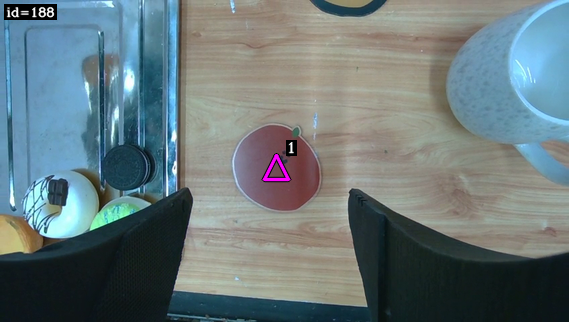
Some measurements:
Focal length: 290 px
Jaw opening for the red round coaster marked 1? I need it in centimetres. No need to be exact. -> Approx. 8 cm
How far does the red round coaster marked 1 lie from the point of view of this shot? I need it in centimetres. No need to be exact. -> Approx. 28 cm
